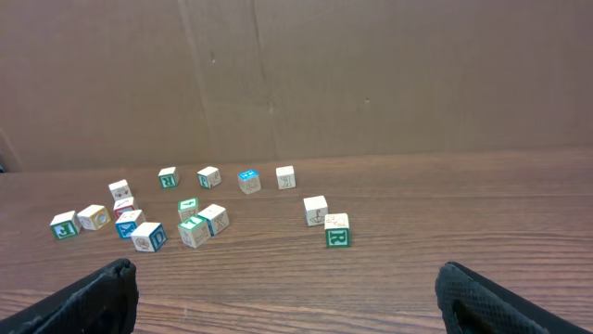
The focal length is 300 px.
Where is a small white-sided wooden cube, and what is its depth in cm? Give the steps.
Position in the image: (316, 204)
Edges: (314, 196), (318, 224)
Span in the image = √((318 − 314)² + (224 − 196)²) = 28 px
Real span ≈ 3.9 cm
Distance from the camera = focal length × real span / span in the image = 300 × 3.9 / 28 = 41.8 cm
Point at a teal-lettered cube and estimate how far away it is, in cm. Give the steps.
Position in the image: (336, 221)
Edges: (336, 214), (339, 247)
Span in the image = √((339 − 336)² + (247 − 214)²) = 33 px
Real span ≈ 4.0 cm
Distance from the camera = focal length × real span / span in the image = 300 × 4.0 / 33 = 36.4 cm
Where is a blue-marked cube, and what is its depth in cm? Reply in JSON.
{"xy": [132, 218], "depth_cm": 45.3}
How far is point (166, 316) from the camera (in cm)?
31.6
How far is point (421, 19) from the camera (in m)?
0.507
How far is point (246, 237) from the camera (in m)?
0.421
